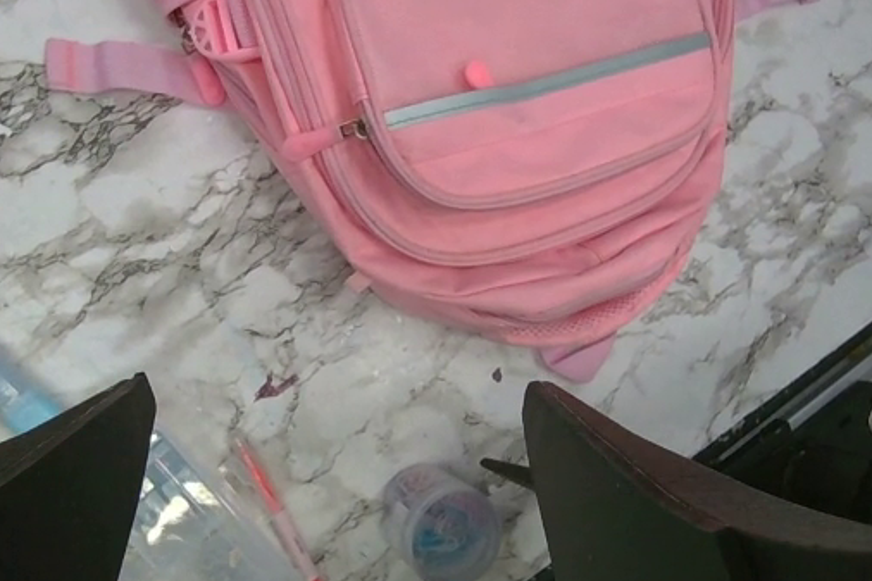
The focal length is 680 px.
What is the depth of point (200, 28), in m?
0.334
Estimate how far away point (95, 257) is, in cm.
36.3
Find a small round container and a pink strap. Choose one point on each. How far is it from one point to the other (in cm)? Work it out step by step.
Small round container: at (440, 523), depth ≈ 38.2 cm
Pink strap: at (107, 66), depth ≈ 35.4 cm
Offset across the image ≈ 30.6 cm
Depth offset = 38.2 - 35.4 = 2.8 cm
Distance = sqrt(offset across the image^2 + depth offset^2) = sqrt(30.6^2 + 2.8^2) = 30.7 cm
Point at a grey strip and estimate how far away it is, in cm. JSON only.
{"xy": [486, 97], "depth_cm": 34.8}
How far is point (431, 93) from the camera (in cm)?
34.4
